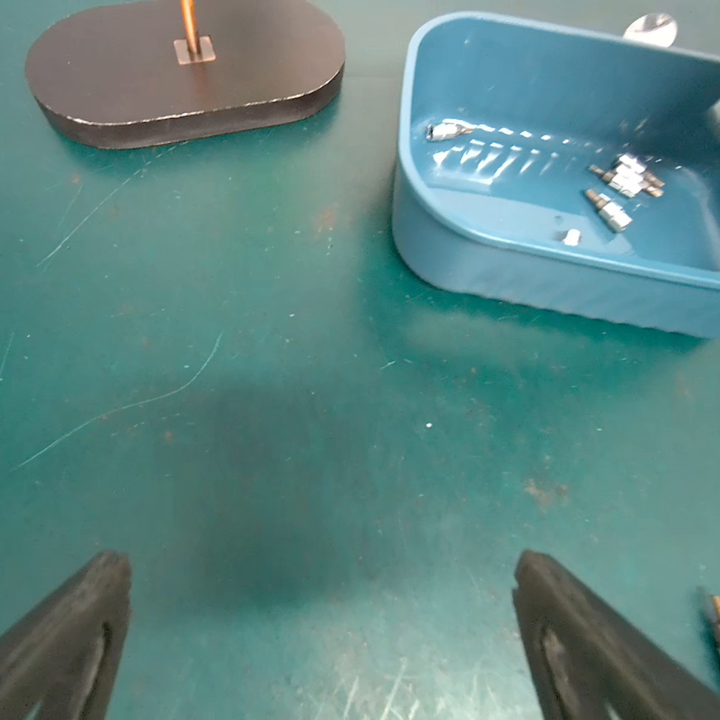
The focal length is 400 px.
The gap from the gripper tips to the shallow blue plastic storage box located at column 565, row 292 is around 18.3 centimeters.
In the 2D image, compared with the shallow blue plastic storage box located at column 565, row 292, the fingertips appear lower.
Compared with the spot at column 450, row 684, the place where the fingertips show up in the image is higher.
